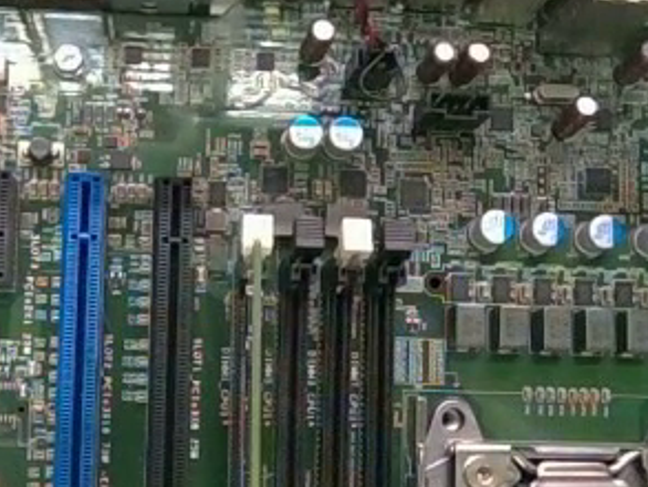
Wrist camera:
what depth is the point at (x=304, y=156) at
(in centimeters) 21.4 centimetres.
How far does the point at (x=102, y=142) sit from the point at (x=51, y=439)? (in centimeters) 7.1 centimetres.
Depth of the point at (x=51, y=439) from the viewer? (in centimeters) 19.1 centimetres.
